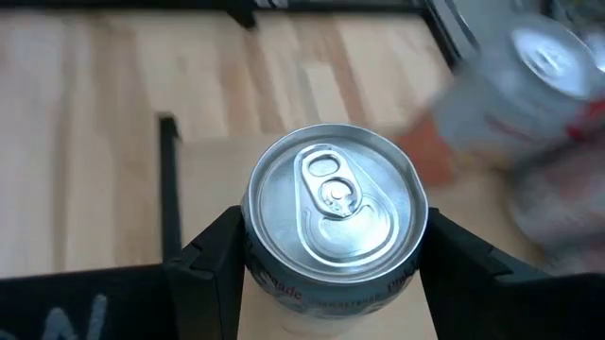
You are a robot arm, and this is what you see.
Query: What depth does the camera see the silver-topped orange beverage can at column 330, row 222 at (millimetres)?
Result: 91 millimetres
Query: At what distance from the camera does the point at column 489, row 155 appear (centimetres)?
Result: 19.3 centimetres
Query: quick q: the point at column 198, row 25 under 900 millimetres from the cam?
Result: Yep
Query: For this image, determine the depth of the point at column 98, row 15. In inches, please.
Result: 16.8 inches
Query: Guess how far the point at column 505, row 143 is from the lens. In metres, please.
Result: 0.181 metres
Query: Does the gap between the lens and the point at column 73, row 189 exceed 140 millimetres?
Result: Yep
